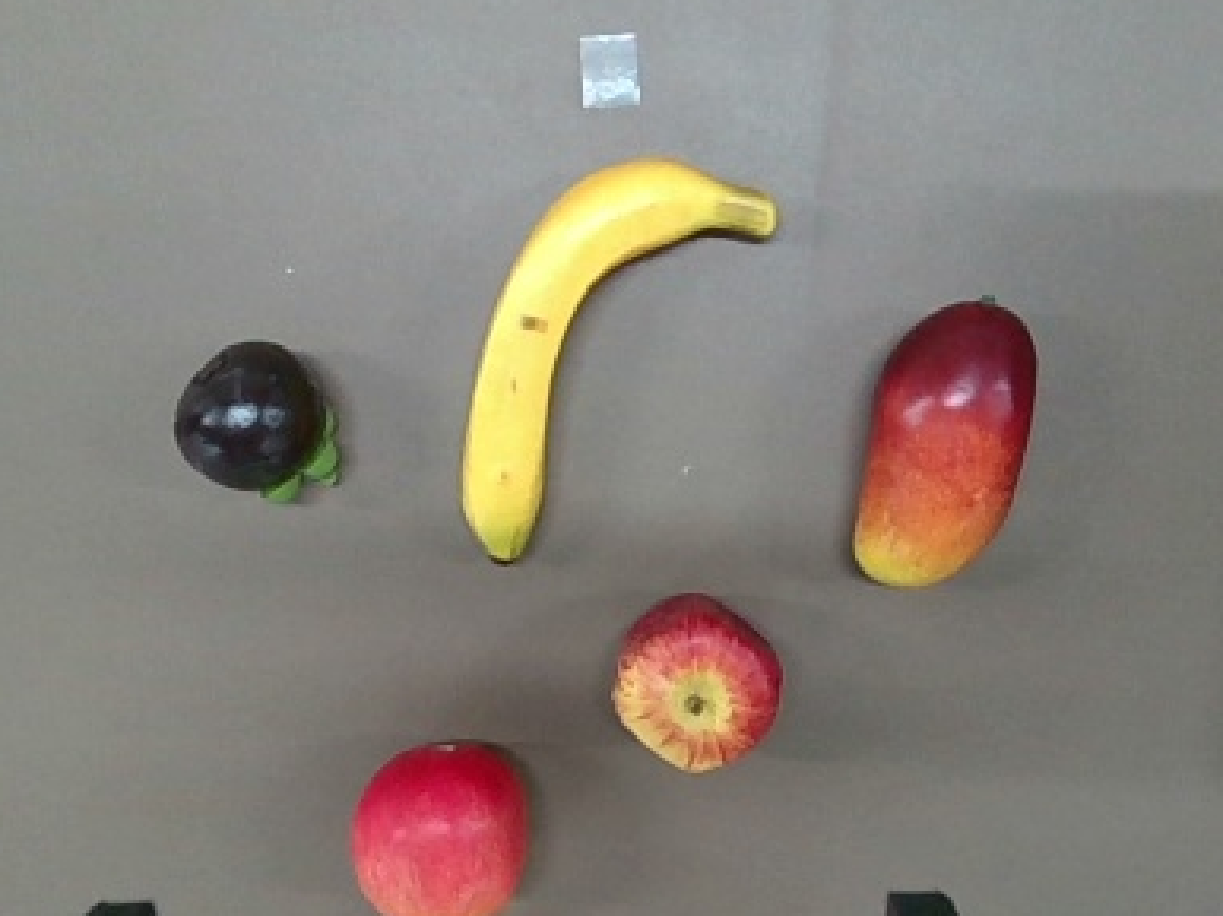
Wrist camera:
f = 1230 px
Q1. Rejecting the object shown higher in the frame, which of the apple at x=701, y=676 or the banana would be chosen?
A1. The apple.

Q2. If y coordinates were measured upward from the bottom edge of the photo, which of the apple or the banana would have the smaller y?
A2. The apple.

